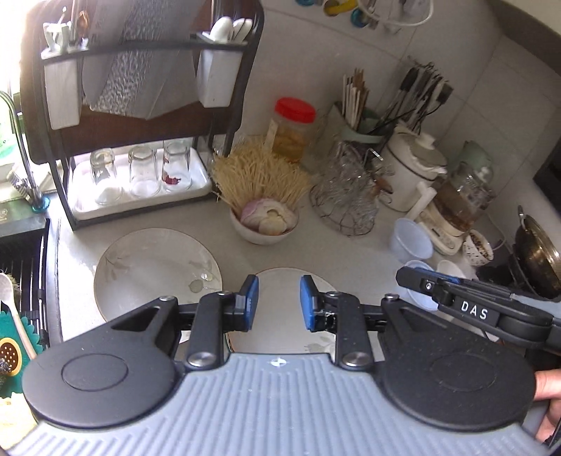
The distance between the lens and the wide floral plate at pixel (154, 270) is 0.361 metres.
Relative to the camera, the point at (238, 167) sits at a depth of 0.408 metres.
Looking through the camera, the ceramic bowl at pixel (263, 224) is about 0.397 metres away.
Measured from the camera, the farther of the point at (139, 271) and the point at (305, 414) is the point at (139, 271).
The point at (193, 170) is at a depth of 0.510 metres.
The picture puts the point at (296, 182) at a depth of 0.462 metres.
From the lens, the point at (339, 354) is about 0.063 metres away.
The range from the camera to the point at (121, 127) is 0.359 metres.
